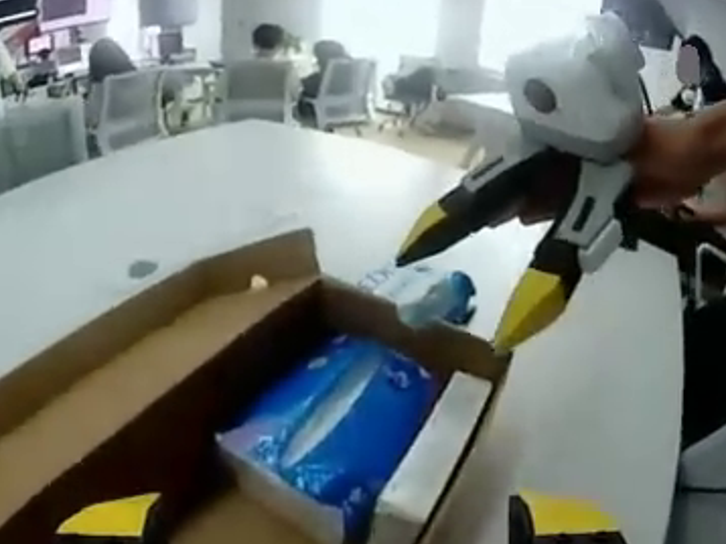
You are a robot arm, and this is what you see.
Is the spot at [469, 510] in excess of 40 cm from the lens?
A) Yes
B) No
B)
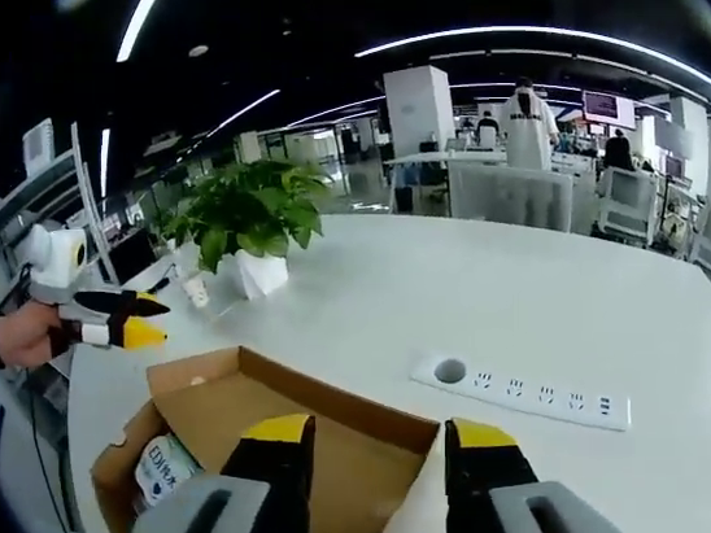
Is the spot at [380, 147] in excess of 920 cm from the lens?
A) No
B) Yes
A)
